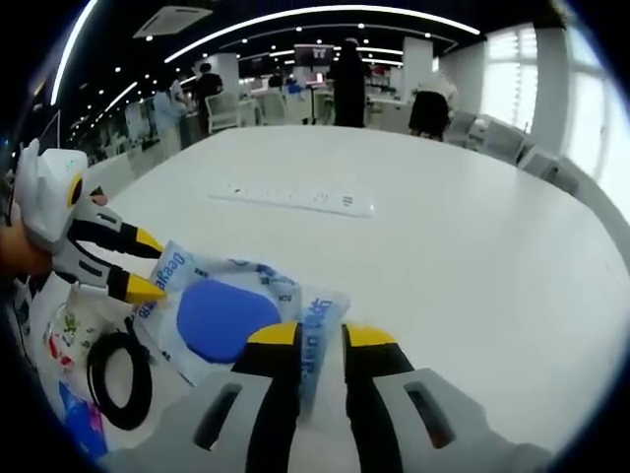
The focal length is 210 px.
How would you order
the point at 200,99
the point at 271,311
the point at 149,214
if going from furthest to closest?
the point at 200,99
the point at 149,214
the point at 271,311

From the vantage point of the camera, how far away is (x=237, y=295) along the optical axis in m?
0.172

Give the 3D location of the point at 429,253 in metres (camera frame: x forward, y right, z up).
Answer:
(0.226, 0.133, -0.025)

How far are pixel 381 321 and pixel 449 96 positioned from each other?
212.8cm

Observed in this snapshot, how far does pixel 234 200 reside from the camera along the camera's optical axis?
331mm

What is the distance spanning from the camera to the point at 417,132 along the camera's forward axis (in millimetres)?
1687

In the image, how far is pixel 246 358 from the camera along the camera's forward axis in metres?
0.071

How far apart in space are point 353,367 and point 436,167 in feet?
1.691

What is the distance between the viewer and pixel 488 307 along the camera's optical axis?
158mm

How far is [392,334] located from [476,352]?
0.090m

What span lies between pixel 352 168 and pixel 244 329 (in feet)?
1.211

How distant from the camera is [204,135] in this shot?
2458mm

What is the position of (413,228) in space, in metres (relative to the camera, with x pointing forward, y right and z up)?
(0.264, 0.129, 0.006)

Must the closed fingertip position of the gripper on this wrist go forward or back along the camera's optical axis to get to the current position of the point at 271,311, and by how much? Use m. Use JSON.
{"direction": "forward", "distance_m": 0.029}

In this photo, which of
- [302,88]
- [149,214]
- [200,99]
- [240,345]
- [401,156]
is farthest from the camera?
[302,88]

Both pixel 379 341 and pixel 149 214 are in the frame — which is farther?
pixel 149 214

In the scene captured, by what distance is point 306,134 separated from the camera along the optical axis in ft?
2.177

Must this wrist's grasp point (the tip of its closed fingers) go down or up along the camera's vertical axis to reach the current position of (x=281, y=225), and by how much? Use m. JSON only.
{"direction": "up", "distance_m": 0.065}

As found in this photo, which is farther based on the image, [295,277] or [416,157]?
[416,157]

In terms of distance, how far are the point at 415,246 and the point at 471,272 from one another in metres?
0.079

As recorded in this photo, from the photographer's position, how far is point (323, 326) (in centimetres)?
13.1

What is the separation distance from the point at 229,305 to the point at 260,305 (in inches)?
1.15

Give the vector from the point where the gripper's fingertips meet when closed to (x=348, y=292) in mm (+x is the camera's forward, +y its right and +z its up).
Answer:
(65, 17, -1)

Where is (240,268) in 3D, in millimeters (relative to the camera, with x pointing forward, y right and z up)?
(203, -81, -37)

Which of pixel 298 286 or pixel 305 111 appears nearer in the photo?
pixel 298 286

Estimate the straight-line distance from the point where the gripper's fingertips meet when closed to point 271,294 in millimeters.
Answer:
71

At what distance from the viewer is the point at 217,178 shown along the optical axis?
16.05 inches
